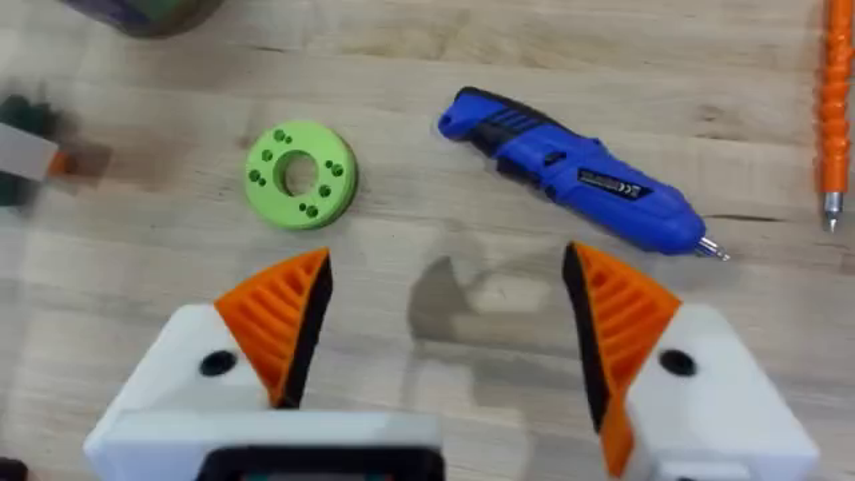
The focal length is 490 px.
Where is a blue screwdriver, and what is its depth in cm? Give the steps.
Location: (575, 169)
Opposite edges: (452, 102), (726, 254)
Size in the image = sqrt((726 - 452)**2 + (254 - 102)**2) = 313 px
True size ~ 23.4 cm
Distance from the camera = focal length * true size / size in the image = 490 * 23.4 / 313 = 36.6 cm
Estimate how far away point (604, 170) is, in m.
0.340
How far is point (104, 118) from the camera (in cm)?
43.7
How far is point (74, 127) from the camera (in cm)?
44.0
